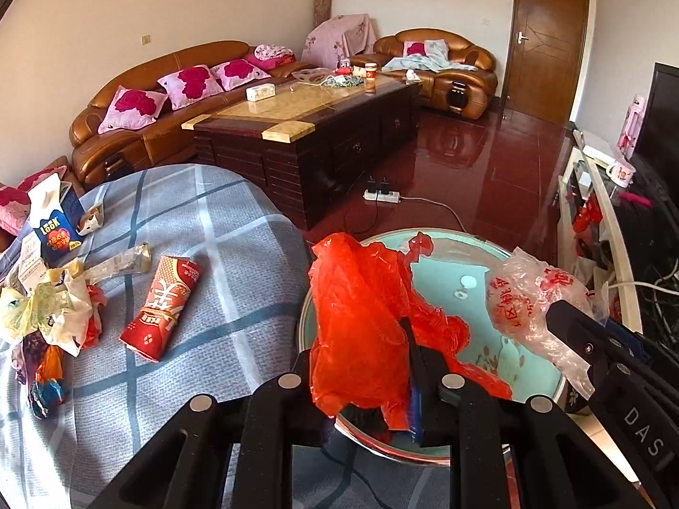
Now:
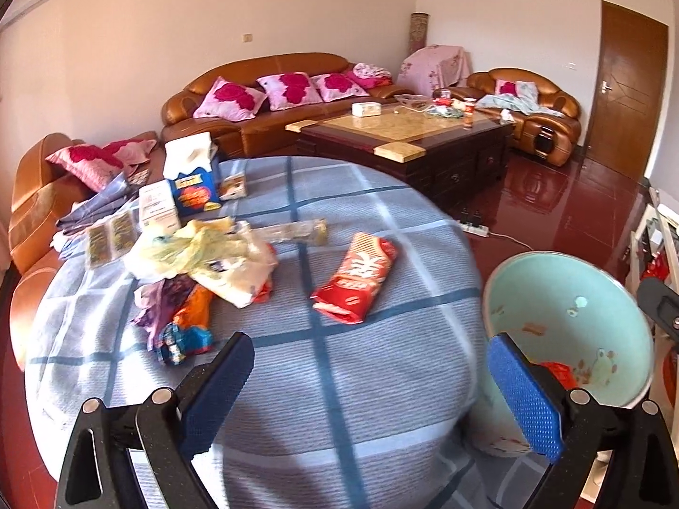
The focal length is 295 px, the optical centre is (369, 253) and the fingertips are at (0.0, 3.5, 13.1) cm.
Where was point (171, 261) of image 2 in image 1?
[19, 325]
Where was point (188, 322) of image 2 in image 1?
[44, 377]
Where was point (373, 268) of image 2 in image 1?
[168, 298]
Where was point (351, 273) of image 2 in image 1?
[153, 305]
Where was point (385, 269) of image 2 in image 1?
[181, 296]
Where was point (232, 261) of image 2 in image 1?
[58, 314]
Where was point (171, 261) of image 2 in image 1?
[18, 325]
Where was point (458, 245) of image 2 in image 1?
[274, 247]
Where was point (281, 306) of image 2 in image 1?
[108, 348]
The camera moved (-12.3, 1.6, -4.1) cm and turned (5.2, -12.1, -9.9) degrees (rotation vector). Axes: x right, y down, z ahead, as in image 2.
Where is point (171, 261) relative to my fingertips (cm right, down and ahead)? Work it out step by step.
Same point in image 1: (19, 325)
Lens distortion: too large to triangulate
Depth by eye ≈ 19.7 cm
Right of the camera ≈ -15.9 cm
Down from the camera ≈ 0.6 cm
From the fingertips = (right, down, depth) - fingertips = (-15.9, 0.6, 19.7) - (0.0, 3.5, 13.1) = (-15.9, -2.9, 6.6) cm
Is that point where the fingertips would close? no
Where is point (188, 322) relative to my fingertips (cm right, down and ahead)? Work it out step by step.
Same point in image 1: (44, 377)
Lens distortion: too large to triangulate
Depth by eye ≈ 20.2 cm
Right of the camera ≈ -14.8 cm
Down from the camera ≈ 5.6 cm
From the fingertips = (right, down, depth) - fingertips = (-14.8, 5.6, 20.2) - (0.0, 3.5, 13.1) = (-14.8, 2.1, 7.1) cm
Is that point where the fingertips would close? no
